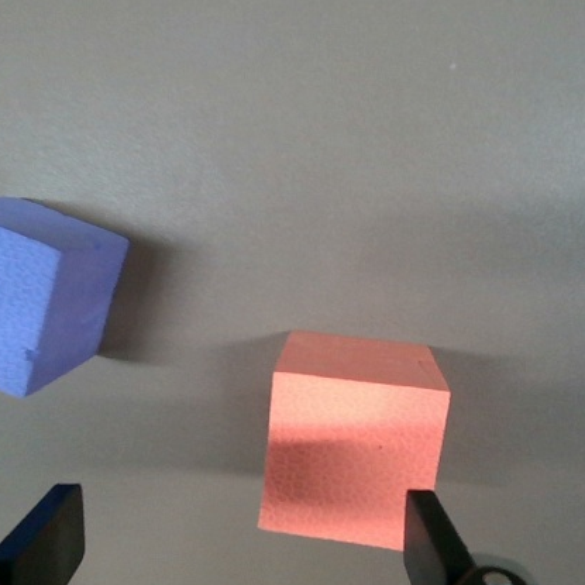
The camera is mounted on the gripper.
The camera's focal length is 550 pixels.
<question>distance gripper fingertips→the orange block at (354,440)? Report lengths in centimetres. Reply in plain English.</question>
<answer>roughly 4.6 cm</answer>
